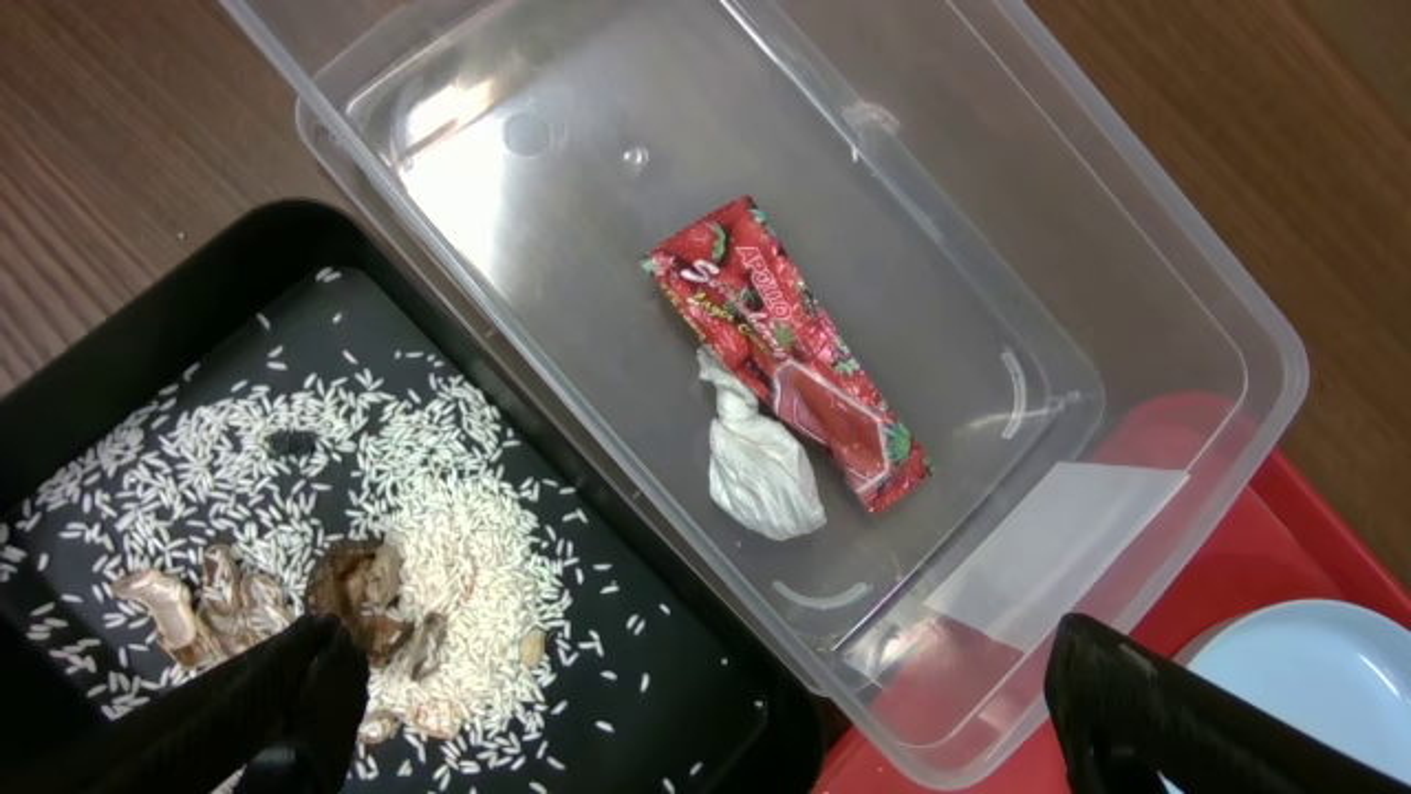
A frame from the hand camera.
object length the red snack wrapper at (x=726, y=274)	13.4 centimeters.
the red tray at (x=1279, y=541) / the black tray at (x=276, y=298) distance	44.5 centimeters.
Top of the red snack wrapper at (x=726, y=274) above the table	2.5 centimeters.
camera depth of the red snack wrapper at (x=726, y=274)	27.9 centimeters.
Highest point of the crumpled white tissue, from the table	3.7 centimeters.
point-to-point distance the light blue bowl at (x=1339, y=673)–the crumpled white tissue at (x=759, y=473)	29.3 centimeters.
